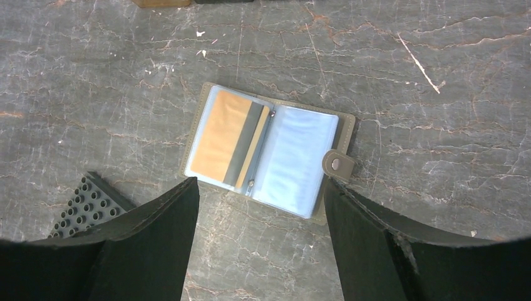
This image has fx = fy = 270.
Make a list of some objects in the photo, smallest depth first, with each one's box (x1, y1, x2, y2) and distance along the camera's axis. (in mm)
open card wallet: [181, 83, 355, 224]; 258 mm
black plastic part: [50, 172, 135, 238]; 296 mm

